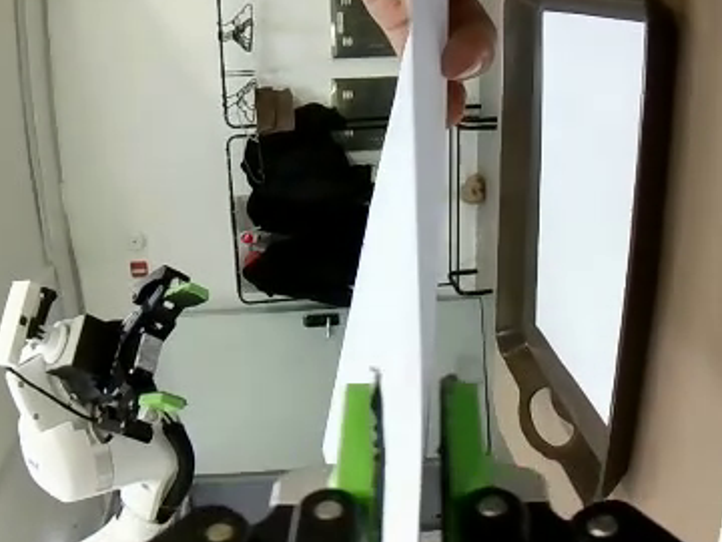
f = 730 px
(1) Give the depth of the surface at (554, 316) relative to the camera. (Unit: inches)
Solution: Approximately 24.8 in
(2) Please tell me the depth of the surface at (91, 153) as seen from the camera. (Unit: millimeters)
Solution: Approximately 4054 mm
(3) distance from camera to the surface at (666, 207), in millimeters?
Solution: Approximately 416 mm
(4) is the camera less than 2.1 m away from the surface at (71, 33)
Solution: No
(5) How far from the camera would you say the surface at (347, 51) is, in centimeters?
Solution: Approximately 392.9 cm
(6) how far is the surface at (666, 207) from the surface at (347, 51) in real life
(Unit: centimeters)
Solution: Approximately 371.8 cm
